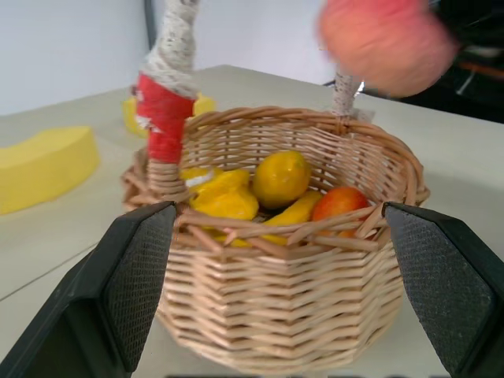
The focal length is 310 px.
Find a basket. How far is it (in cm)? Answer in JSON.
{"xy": [264, 307], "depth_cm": 15.9}
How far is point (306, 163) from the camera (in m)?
0.284
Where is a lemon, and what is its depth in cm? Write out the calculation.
Pixel: (280, 181)
Edges: (266, 157), (295, 199)
Apparent size = sqrt((295 - 266)^2 + (199 - 157)^2) = 51 px
Actual size ≈ 4.7 cm
Depth = focal length * actual size / apparent size = 310 * 4.7 / 51 = 28.6 cm
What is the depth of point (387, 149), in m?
0.233
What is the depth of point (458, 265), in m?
0.066
